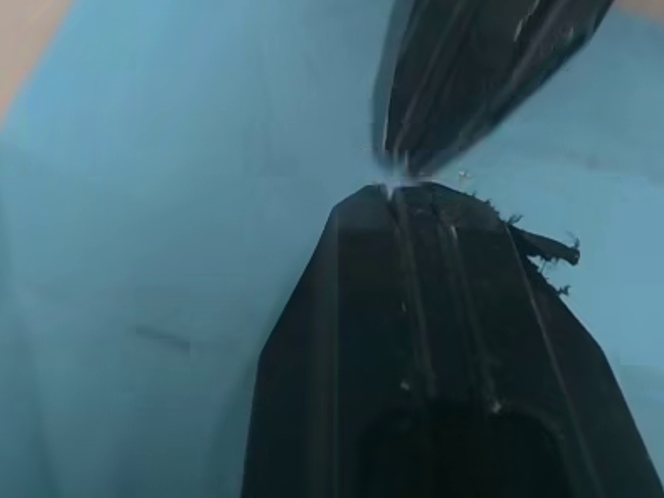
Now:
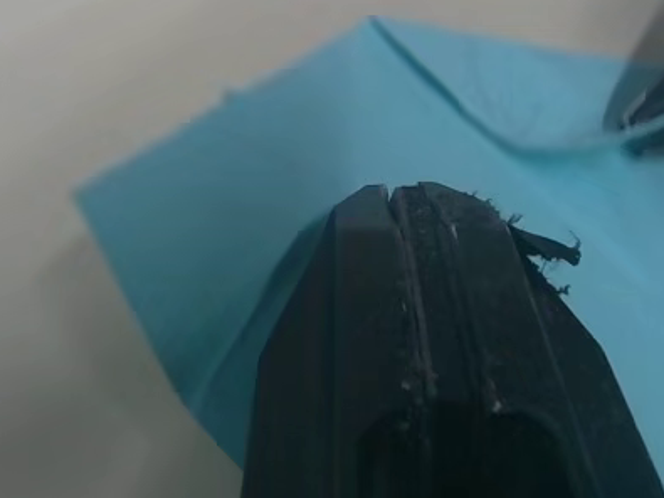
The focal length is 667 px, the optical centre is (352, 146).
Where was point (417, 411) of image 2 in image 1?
on the gripper
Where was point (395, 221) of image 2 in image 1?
on the gripper
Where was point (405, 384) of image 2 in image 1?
on the gripper
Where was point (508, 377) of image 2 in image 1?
on the gripper
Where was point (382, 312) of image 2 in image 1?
on the gripper
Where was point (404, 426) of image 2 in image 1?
on the gripper
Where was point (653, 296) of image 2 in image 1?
hidden
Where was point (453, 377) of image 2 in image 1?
on the gripper
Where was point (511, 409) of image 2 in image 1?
on the gripper
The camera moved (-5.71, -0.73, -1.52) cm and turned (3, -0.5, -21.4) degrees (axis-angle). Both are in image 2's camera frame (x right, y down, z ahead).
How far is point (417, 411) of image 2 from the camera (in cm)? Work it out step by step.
Same point in image 1: it moves with the camera, so can't triangulate
Depth by eye ≈ 5.6 cm
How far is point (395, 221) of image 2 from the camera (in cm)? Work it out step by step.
Same point in image 1: it moves with the camera, so can't triangulate
Depth by eye ≈ 7.4 cm
